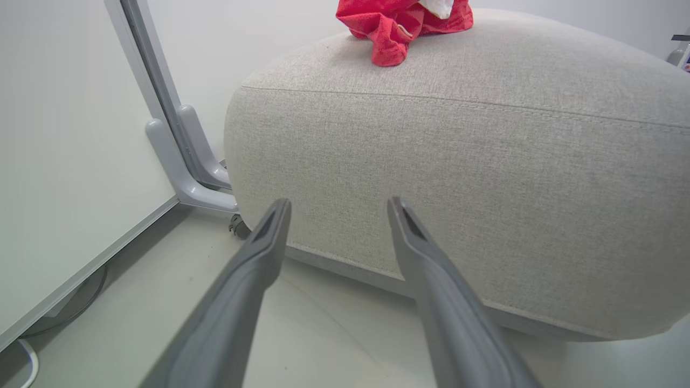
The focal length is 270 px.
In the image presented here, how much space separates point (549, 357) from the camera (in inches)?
13.65

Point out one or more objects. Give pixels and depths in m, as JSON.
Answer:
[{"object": "red garment", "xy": [401, 25], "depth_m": 0.271}]

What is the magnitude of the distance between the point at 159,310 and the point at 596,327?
605 mm

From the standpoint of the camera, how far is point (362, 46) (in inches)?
12.40

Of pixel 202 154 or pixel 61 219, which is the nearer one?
pixel 61 219

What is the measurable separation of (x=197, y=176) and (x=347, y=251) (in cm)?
46.0

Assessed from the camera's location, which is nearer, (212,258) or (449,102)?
(449,102)

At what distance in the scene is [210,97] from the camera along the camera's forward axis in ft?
2.016

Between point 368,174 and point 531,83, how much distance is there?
0.163 metres

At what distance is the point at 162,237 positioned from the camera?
1.879 feet

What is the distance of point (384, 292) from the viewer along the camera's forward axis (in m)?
0.450

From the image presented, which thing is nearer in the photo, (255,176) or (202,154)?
(255,176)

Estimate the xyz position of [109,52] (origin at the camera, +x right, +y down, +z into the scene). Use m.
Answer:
(-0.377, -0.214, 0.400)

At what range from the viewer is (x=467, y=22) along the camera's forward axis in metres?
0.299

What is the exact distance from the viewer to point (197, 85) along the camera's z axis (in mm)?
573

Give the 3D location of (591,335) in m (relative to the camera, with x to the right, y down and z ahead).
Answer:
(0.270, 0.166, 0.274)

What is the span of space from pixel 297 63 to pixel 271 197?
169mm

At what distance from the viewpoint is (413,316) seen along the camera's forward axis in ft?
1.367
